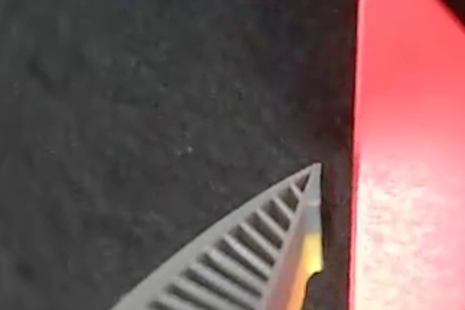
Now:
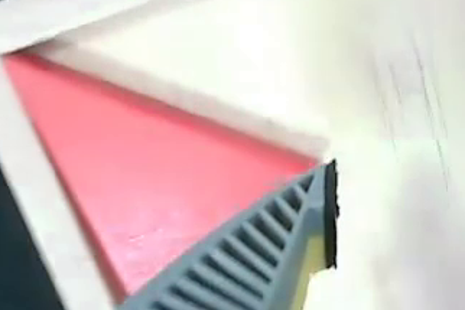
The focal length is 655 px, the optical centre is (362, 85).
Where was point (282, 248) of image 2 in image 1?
on the gripper
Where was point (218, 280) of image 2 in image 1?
on the gripper
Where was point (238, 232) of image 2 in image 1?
on the gripper
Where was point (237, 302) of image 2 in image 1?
on the gripper
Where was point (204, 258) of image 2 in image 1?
on the gripper
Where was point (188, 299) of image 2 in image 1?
on the gripper
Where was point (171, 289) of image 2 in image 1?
on the gripper
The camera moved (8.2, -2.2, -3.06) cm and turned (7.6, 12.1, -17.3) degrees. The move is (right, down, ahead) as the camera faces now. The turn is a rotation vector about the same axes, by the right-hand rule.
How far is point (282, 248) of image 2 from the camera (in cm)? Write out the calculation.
Same point in image 1: it moves with the camera, so can't triangulate
Depth ≈ 10.4 cm
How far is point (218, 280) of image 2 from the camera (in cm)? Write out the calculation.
Same point in image 1: it moves with the camera, so can't triangulate
Depth ≈ 9.3 cm
